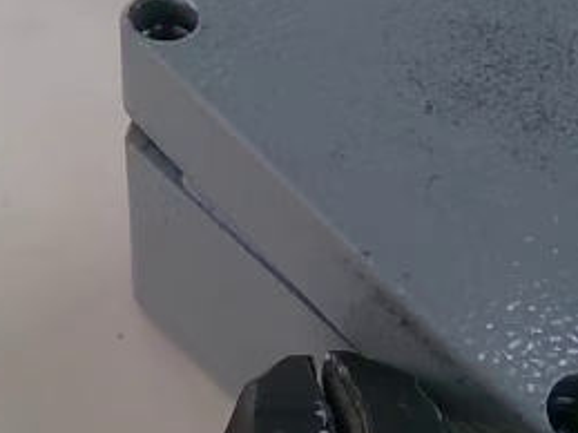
what is distance of the grey lid at (527, 117) to the camera
Measure in millimeters. Number only. Answer: 102
What's the camera depth reading for the spot at (277, 65) in millimeters? Number only. Answer: 99
Measure the spot at (483, 157) to the grey lid at (527, 117), straight line. Measure in millimeters. Number only. Answer: 9
Under 200 mm from the camera, the spot at (297, 358)? Write 1 for yes and 0 for no. Answer: 1
Report the depth value at the spot at (561, 175). Measure in millimeters. Number only. Answer: 98
Depth of the spot at (487, 260) from the viewer in millimeters? Number only. Answer: 90
